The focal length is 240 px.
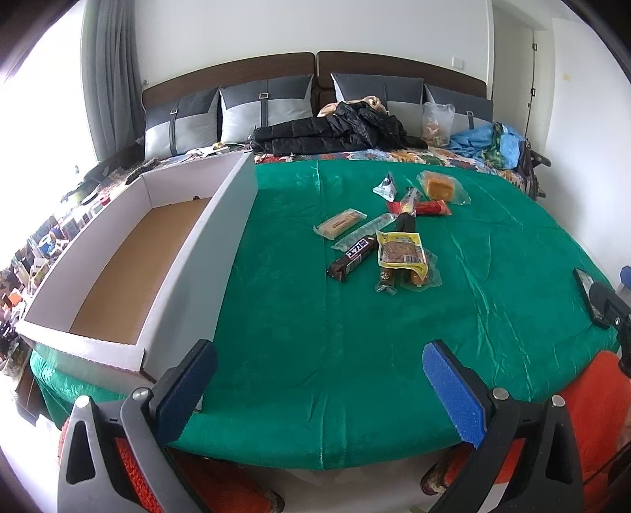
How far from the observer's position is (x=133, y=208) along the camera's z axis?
453mm

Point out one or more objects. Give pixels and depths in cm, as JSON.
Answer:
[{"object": "green table", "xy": [355, 336], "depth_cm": 26.4}, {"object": "white box", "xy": [189, 253], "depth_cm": 22.3}, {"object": "snacks", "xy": [389, 237], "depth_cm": 36.3}]

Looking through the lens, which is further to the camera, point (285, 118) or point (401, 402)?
point (285, 118)

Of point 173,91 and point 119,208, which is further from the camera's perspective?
point 173,91

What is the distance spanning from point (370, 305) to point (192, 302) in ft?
0.672

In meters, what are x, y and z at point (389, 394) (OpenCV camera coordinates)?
(0.068, 0.120, 0.211)

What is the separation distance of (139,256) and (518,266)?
0.718 meters

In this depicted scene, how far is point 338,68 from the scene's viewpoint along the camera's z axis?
1141 millimetres

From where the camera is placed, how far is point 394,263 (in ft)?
1.032

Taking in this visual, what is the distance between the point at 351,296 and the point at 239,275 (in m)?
0.162

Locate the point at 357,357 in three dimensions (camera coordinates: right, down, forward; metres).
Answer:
(0.041, 0.090, 0.244)

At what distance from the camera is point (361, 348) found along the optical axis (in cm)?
25.2

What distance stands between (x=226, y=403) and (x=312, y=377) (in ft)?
0.304

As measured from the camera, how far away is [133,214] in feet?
1.496

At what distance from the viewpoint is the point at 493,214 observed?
47.0 centimetres

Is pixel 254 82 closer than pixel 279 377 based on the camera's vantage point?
No

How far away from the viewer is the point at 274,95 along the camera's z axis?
1129mm

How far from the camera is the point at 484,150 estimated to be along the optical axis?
1.159 meters
